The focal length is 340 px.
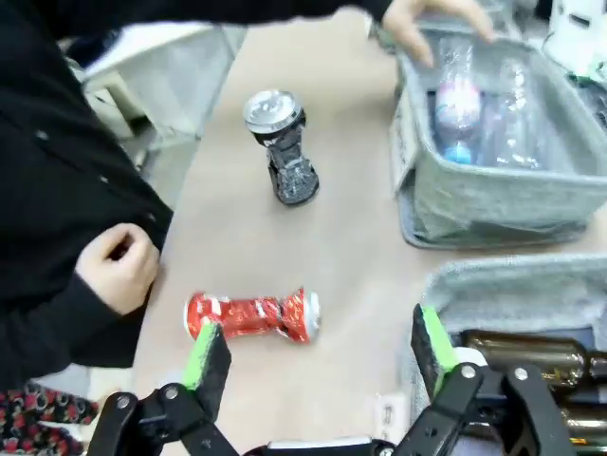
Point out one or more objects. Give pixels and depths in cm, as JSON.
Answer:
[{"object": "red can", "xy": [251, 316], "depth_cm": 29.7}, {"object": "dark can", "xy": [283, 153], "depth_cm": 34.4}]

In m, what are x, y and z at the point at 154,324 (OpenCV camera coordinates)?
(-0.176, 0.107, 0.370)

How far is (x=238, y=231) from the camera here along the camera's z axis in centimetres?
41.0

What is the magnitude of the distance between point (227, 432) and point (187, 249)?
0.740 ft

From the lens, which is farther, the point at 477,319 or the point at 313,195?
the point at 313,195

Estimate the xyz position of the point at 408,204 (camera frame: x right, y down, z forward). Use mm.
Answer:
(113, -31, 363)

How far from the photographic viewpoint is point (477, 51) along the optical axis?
0.40 meters

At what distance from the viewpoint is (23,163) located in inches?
10.48

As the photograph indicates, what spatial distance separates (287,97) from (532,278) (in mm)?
281

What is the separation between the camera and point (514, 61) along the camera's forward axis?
0.39m

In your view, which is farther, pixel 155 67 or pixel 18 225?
pixel 155 67

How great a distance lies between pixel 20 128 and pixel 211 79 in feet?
6.80

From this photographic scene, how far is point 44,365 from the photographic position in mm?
283

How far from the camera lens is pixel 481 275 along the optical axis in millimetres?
247

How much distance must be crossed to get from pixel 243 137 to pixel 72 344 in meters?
0.37

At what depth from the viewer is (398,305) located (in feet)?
1.03

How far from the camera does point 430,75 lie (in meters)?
0.44

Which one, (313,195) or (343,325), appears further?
(313,195)
